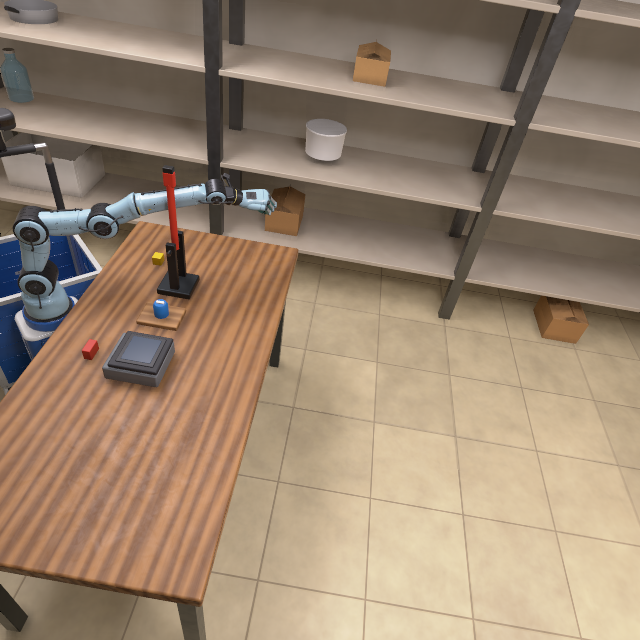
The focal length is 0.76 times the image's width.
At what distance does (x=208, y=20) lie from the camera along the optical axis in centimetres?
235.7

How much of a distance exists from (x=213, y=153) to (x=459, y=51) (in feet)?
5.164

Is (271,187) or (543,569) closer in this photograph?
(543,569)

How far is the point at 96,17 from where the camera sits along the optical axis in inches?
119.32

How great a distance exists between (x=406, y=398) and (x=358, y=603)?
1.142m

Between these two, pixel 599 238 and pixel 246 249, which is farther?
pixel 599 238

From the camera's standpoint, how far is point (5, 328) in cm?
215.6

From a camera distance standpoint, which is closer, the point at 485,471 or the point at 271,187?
the point at 485,471

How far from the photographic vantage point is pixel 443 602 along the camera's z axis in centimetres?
205.6

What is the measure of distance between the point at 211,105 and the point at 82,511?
209.9 cm

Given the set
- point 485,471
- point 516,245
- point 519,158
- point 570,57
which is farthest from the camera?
point 516,245

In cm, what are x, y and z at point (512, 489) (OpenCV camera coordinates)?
(97.5, 85.8, 249.0)

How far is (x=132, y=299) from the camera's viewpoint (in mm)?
2002

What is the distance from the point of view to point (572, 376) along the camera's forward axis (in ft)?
10.321

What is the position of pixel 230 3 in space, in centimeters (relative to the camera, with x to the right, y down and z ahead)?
(-49.5, -174.9, 271.8)

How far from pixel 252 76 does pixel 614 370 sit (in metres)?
2.866

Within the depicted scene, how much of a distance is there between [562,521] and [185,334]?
6.555 feet

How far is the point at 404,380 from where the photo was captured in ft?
9.651

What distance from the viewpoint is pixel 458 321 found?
3406 mm

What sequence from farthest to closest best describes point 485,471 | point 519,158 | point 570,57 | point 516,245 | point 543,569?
point 516,245 > point 519,158 > point 570,57 > point 485,471 > point 543,569

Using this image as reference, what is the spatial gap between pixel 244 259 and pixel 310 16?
1.640 m

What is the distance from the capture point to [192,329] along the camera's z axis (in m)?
1.920

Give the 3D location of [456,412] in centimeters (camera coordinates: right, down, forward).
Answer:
(78.0, 52.9, 281.1)
